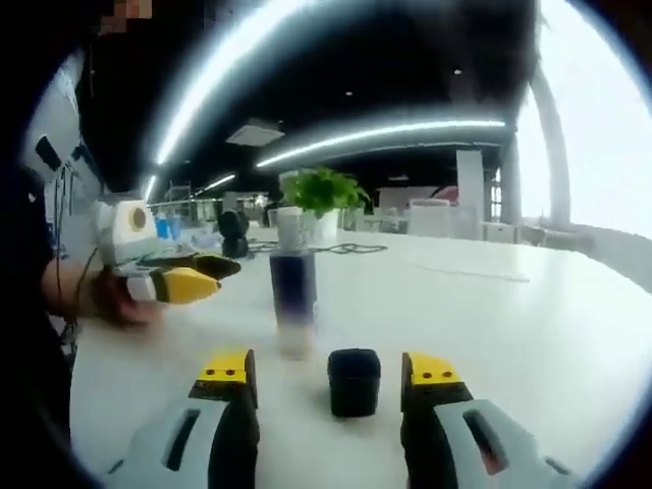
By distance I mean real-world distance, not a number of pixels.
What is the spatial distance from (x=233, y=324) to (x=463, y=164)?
5.366 metres

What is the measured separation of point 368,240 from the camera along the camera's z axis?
0.836 meters

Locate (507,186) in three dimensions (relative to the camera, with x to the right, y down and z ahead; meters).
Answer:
(3.703, -1.377, 3.422)

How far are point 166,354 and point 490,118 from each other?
4.470 m

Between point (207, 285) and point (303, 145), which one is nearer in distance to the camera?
point (207, 285)

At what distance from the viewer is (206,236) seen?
0.743 m

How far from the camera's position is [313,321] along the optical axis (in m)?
0.166

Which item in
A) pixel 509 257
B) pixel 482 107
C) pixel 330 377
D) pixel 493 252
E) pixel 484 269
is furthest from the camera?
pixel 482 107

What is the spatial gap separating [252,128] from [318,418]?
4.227m

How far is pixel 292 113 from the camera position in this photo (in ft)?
10.384

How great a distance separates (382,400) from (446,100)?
12.394ft

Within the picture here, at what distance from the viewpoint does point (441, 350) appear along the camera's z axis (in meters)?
0.158

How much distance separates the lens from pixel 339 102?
288.1 cm

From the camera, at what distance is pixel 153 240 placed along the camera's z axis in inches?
7.80

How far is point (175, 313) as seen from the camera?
0.743ft

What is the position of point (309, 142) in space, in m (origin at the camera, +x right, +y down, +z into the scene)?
(-0.586, -2.378, 4.287)

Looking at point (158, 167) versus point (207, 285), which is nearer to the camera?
point (207, 285)

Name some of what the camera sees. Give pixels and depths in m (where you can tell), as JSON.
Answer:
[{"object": "table", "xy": [530, 326]}, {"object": "black cap", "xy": [354, 380], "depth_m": 0.098}]
